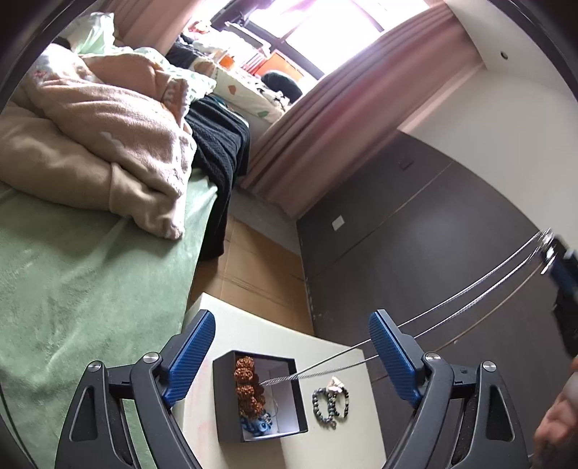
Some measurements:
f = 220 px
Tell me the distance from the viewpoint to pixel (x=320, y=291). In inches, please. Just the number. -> 50.5
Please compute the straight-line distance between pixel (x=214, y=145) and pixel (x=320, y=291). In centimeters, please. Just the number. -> 98.3
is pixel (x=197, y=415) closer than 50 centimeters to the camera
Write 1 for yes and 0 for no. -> 1
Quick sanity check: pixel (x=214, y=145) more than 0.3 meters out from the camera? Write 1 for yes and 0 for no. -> 1
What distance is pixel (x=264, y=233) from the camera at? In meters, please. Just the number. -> 1.471
